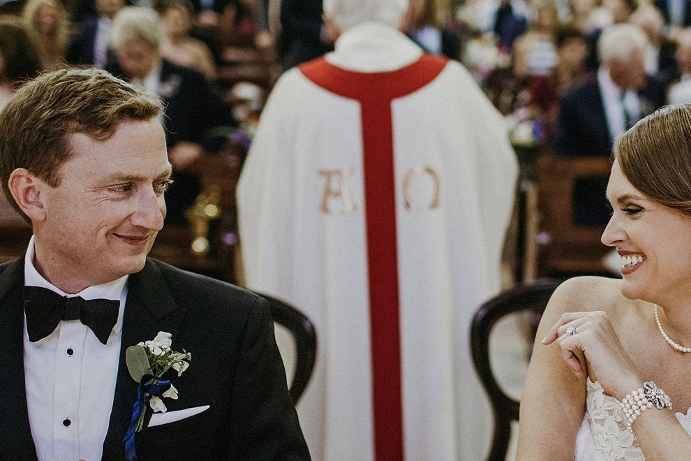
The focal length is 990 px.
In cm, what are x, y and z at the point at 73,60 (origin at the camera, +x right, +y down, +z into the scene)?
(-198, -124, 753)

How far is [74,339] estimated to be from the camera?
1666 millimetres

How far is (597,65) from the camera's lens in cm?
737

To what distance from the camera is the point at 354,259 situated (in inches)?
124

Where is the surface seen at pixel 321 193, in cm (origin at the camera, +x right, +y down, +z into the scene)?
(-7, -11, 313)

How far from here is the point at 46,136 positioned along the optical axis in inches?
63.1

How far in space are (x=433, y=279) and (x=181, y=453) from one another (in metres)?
1.60

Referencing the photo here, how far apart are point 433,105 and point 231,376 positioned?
63.1 inches

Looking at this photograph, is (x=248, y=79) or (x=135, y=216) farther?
(x=248, y=79)

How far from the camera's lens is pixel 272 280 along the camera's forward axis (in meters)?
3.20

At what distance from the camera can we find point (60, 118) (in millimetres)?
1591

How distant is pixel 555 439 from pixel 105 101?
974 mm

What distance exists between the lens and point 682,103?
5.50ft

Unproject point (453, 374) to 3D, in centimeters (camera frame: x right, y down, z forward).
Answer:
(35, 47, 320)

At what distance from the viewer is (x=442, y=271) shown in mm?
3153

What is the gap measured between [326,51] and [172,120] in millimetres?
1709

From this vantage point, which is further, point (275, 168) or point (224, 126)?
point (224, 126)

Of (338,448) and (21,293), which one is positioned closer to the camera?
(21,293)

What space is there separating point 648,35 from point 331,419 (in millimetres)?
5575

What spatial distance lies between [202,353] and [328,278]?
1.50 metres

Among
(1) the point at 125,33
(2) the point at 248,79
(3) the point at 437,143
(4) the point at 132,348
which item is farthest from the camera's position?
(2) the point at 248,79

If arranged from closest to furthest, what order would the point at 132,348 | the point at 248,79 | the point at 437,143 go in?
the point at 132,348, the point at 437,143, the point at 248,79

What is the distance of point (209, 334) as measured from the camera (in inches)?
67.0
